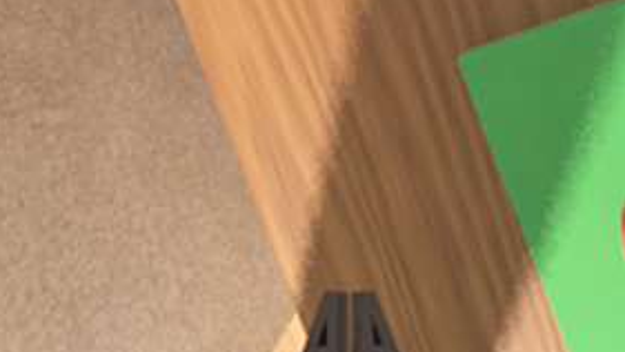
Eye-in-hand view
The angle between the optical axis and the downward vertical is 28 deg.
